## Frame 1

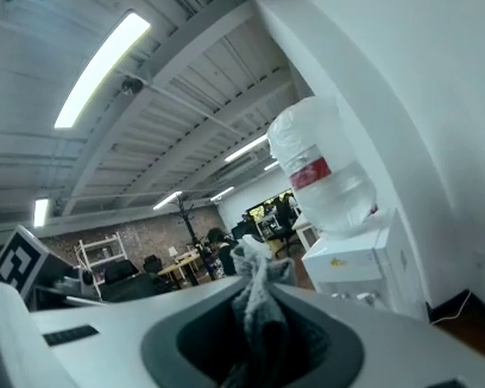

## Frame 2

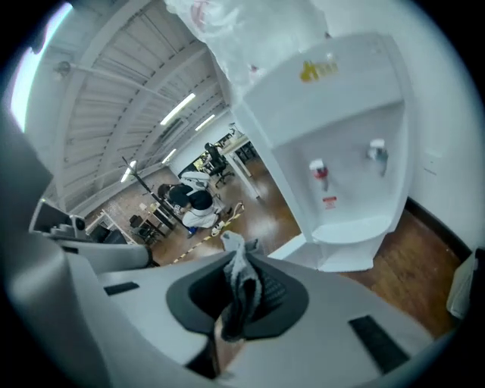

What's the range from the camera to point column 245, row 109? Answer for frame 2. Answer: Around 0.17 metres.
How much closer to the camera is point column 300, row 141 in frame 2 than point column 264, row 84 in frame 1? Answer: 2.57 metres.
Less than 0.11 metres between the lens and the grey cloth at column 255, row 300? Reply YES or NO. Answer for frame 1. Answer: YES.
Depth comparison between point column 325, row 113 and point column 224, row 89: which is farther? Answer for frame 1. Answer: Point column 224, row 89.
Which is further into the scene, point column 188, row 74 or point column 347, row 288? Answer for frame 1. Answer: Point column 188, row 74.
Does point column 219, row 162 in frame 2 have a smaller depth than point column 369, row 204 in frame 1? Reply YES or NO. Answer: NO.
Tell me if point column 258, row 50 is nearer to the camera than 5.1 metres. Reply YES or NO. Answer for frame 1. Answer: YES.
